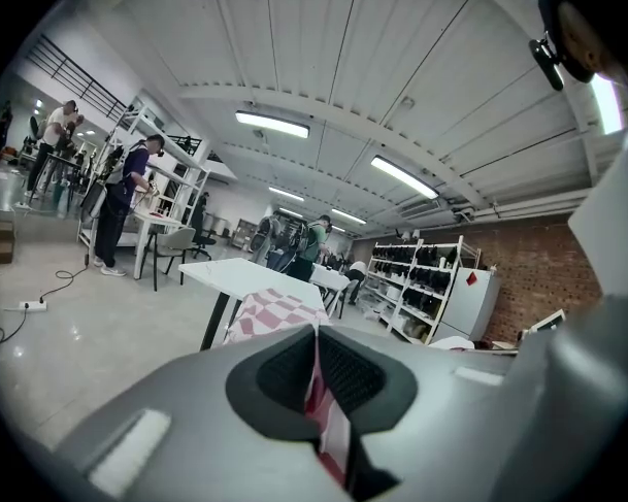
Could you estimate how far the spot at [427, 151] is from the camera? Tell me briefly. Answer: That's 1.74 meters.
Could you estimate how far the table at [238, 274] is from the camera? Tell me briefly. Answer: That's 0.83 meters.
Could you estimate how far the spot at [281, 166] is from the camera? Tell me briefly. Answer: That's 3.75 meters.
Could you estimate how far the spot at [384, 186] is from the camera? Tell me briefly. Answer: That's 3.21 meters.
